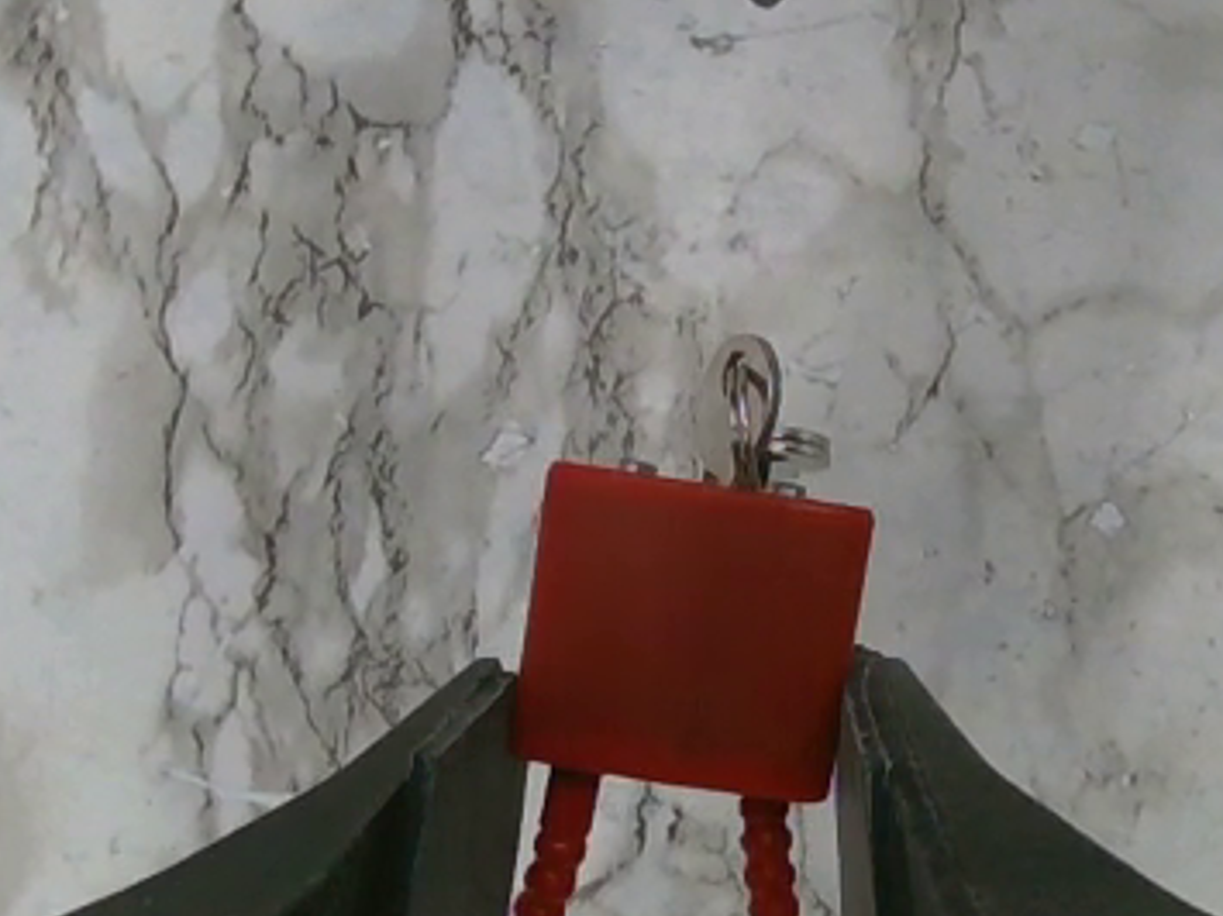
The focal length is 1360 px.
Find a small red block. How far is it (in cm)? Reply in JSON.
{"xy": [697, 607], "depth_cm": 13.3}
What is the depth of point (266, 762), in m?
0.268
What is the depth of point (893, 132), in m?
0.289
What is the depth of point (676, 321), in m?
0.282
